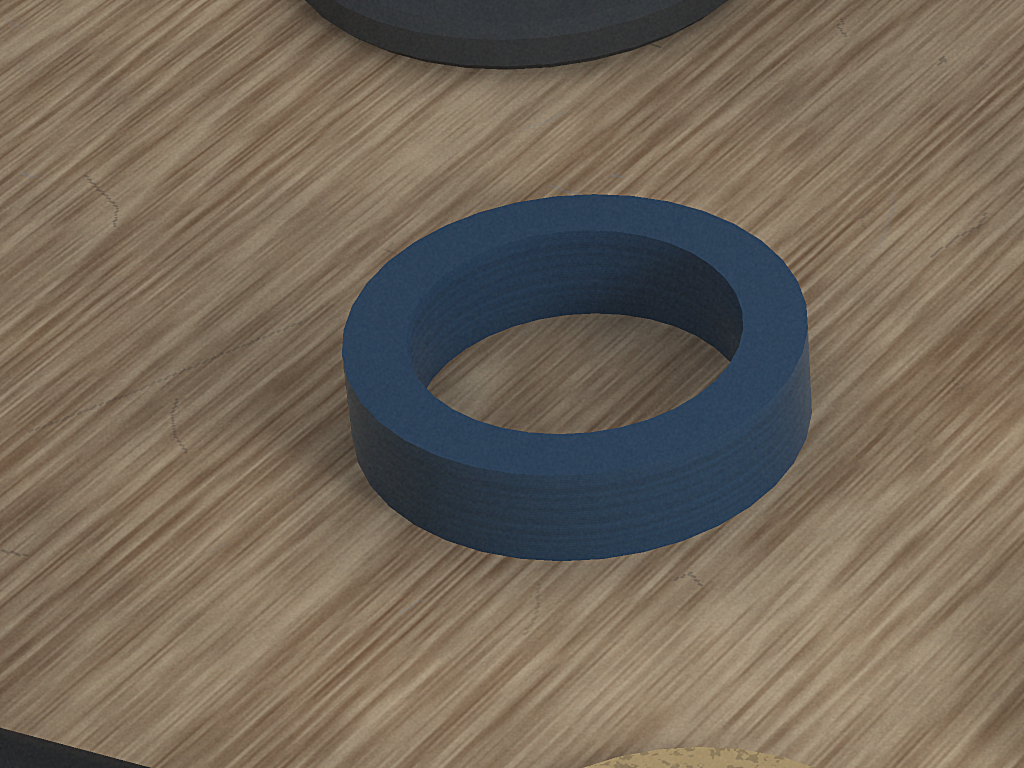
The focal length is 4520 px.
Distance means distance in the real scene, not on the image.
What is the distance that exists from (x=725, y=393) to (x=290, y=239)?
14.7cm

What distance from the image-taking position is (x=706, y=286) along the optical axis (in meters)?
1.04

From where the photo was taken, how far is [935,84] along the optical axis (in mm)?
1125

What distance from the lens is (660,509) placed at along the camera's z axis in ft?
3.23

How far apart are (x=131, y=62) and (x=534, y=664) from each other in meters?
0.27

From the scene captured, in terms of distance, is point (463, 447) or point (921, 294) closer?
point (463, 447)

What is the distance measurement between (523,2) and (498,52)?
15mm

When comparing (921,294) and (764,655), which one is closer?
(764,655)

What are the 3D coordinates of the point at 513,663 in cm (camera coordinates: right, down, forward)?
(0.0, 6.0, 96.3)

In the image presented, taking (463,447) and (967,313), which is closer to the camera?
(463,447)

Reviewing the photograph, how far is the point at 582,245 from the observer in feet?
3.44

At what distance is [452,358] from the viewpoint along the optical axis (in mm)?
1050

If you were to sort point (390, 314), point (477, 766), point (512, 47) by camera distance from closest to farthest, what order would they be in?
1. point (477, 766)
2. point (390, 314)
3. point (512, 47)

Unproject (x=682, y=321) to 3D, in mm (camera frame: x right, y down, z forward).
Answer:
(40, -15, 1050)

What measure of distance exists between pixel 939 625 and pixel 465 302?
14.9cm

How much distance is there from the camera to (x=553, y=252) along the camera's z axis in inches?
41.29

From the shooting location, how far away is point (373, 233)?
3.584 feet

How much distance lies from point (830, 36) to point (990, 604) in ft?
0.74

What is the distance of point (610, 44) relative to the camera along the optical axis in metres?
1.14

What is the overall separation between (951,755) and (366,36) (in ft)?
1.00

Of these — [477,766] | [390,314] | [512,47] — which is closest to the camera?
[477,766]

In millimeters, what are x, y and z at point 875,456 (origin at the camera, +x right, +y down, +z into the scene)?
(81, 16, 1009)

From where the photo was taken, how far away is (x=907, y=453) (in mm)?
1009
